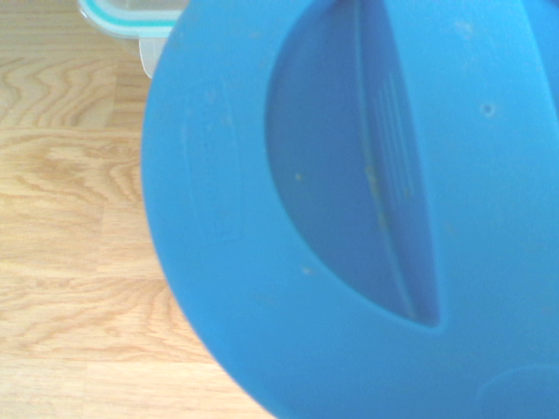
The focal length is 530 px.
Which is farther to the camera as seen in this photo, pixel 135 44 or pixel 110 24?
pixel 135 44

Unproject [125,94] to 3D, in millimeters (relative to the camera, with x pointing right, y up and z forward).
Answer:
(-106, 75, 365)

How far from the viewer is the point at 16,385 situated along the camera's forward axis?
31.9 cm

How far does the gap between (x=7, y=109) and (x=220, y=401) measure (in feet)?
0.781

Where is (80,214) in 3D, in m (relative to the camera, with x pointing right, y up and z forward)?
(-0.129, -0.006, 0.344)

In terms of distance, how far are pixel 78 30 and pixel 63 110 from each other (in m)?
0.061

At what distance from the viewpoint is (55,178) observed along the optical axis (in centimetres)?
34.9

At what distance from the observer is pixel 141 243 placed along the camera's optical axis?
34.1cm

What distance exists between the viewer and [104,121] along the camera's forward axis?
1.180 feet

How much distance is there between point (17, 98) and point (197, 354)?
211mm

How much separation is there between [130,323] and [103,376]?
0.112ft

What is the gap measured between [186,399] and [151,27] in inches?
8.67

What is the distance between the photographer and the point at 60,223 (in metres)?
0.343

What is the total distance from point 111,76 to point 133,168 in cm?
6.9

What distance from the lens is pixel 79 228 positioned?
342mm

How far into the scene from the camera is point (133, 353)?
0.326m

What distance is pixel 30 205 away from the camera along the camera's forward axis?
345 millimetres

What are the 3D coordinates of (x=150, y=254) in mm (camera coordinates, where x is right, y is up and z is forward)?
(-83, -32, 340)

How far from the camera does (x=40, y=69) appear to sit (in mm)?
367
